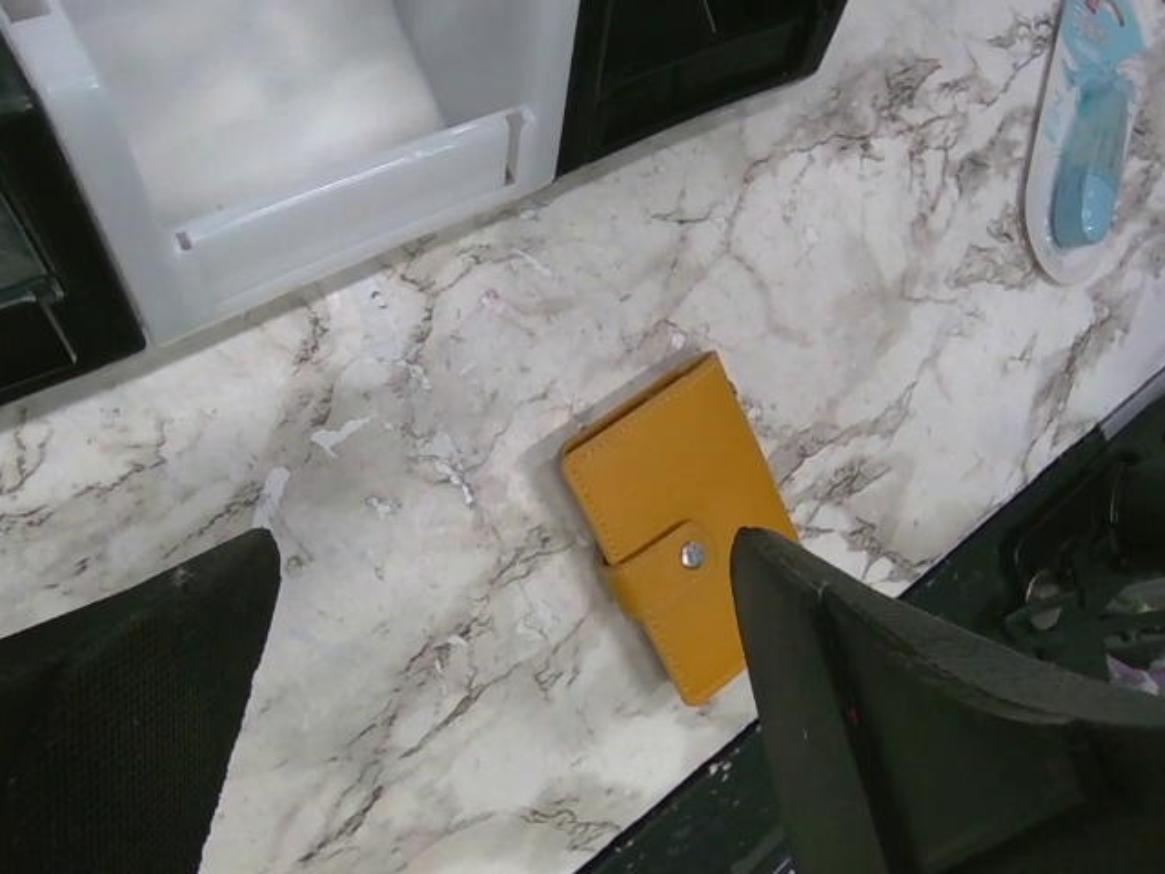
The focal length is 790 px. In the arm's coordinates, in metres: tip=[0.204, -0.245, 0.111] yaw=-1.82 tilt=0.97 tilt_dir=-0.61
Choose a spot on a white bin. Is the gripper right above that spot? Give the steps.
White bin: at (292, 132)
Going straight down, the gripper lands at: (359, 511)
Error right in the image ≈ -0.022 m
Error up in the image ≈ 0.111 m
Image right, in the arm's axes = (cos(yaw), sin(yaw)) = (cos(-1.82), sin(-1.82)) = (-0.247, -0.969)
Image up, in the arm's axes = (-sin(yaw), cos(yaw)) = (0.969, -0.247)
Move = error right × image right + error up × image up = -0.022 × (-0.247, -0.969) + 0.111 × (0.969, -0.247) = (0.113, -0.006) m
New position = tip + move = (0.204, -0.245) + (0.113, -0.006) = (0.317, -0.251) m
Distance to move = √(0.113² + (-0.006)²) = 0.113 m
Lined up (within 0.02 m)? 0.113 ≥ 0.02, so no
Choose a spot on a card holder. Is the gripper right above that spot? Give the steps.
Card holder: at (667, 472)
Going straight down, the gripper lands at: (359, 511)
Error right in the image ≈ 0.102 m
Error up in the image ≈ 0.012 m
Image right, in the arm's axes = (cos(yaw), sin(yaw)) = (cos(-1.82), sin(-1.82)) = (-0.247, -0.969)
Image up, in the arm's axes = (-sin(yaw), cos(yaw)) = (0.969, -0.247)
Move = error right × image right + error up × image up = 0.102 × (-0.247, -0.969) + 0.012 × (0.969, -0.247) = (-0.014, -0.102) m
New position = tip + move = (0.204, -0.245) + (-0.014, -0.102) = (0.190, -0.347) m
Distance to move = √((-0.014)² + (-0.102)²) = 0.103 m
Lined up (within 0.02 m)? 0.103 ≥ 0.02, so no
